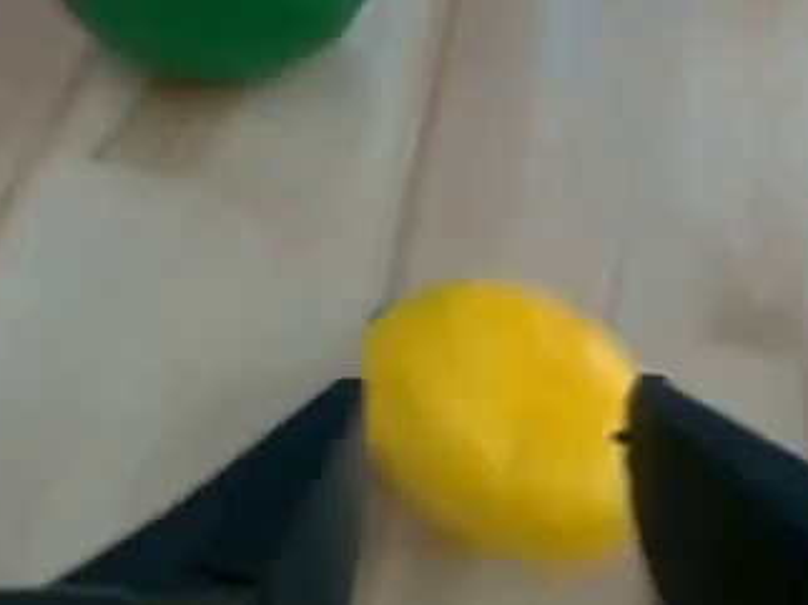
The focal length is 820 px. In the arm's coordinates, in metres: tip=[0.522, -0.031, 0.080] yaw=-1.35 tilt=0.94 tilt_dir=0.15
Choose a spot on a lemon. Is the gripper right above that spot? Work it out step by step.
Lemon: at (498, 415)
Going straight down, the gripper lands at: (466, 554)
Error right in the image ~ 0.005 m
Error up in the image ~ 0.022 m
Image right, in the arm's axes = (cos(yaw), sin(yaw)) = (cos(-1.35), sin(-1.35)) = (0.219, -0.976)
Image up, in the arm's axes = (-sin(yaw), cos(yaw)) = (0.976, 0.219)
Move = error right * image right + error up * image up = 0.005 * (0.219, -0.976) + 0.022 * (0.976, 0.219) = (0.023, 0.000) m
New position = tip + move = (0.522, -0.031) + (0.023, 0.000) = (0.545, -0.031) m
Distance to move = sqrt(0.023**2 + 0.000**2) = 0.023 m
Lined up (within 0.02 m)? 0.023 >= 0.02, so no
